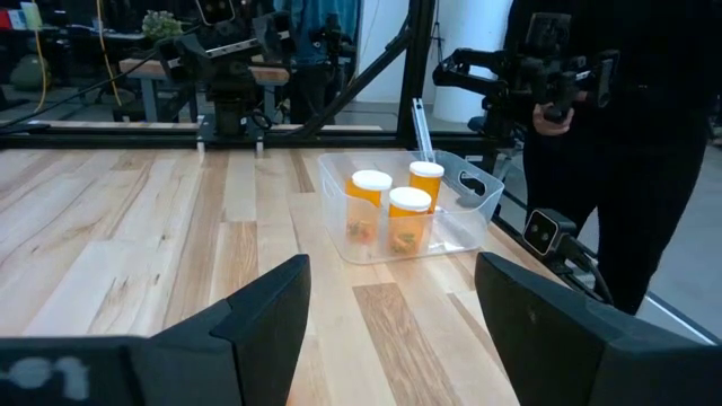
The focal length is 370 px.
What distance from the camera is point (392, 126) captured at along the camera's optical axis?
938mm

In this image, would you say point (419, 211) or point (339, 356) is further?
point (419, 211)

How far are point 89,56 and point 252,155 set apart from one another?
3729 mm

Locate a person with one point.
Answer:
[610, 147]

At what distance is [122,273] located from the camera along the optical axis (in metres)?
0.35

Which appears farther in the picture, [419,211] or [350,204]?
[419,211]

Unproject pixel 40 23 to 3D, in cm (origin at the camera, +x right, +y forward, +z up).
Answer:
(-283.2, 316.7, 160.6)

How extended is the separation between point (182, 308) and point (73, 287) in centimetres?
10.8

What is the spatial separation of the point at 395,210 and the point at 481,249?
0.13 meters

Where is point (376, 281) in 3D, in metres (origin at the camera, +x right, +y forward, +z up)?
(0.013, 0.380, -0.077)

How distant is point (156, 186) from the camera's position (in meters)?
0.53

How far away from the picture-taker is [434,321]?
33.2 cm

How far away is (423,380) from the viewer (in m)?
0.28

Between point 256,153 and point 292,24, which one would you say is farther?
point 256,153

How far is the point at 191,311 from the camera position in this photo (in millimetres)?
317

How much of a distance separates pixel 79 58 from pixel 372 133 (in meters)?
3.80

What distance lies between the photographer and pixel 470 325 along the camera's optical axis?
333 millimetres

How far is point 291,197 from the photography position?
53.6 cm
